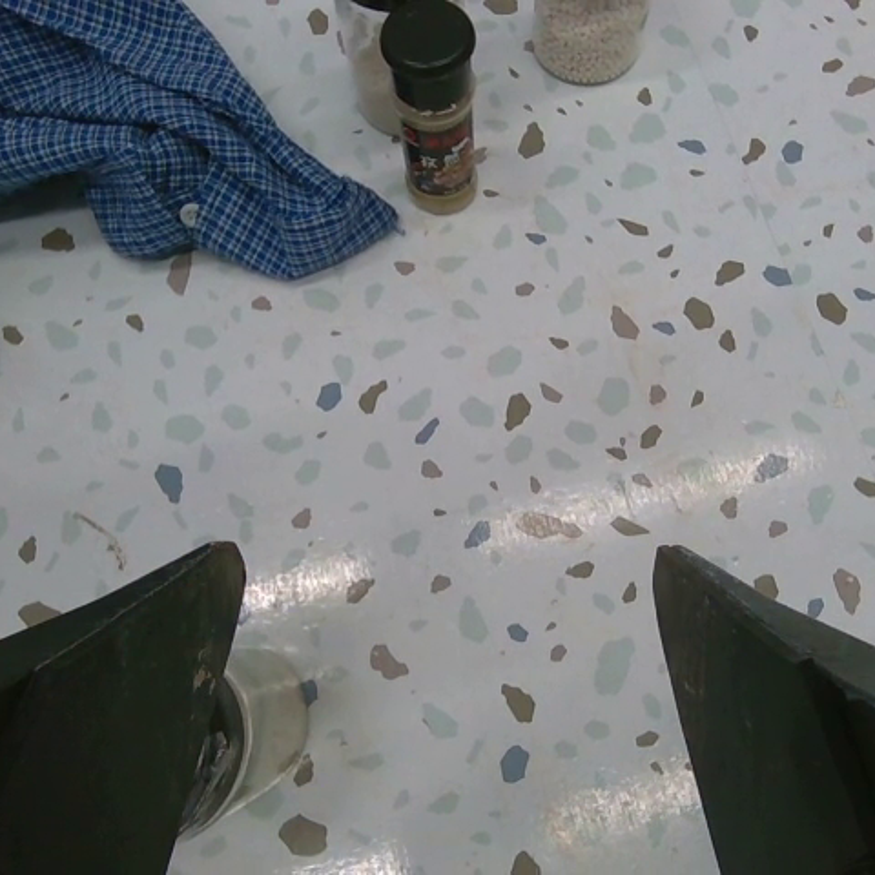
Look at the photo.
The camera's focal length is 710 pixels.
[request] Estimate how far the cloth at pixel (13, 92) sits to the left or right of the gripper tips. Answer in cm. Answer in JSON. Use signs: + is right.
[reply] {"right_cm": -23.1}
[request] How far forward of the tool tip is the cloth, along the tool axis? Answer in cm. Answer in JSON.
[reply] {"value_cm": 29.4}
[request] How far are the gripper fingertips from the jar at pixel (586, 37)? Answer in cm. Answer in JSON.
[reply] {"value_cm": 35.1}
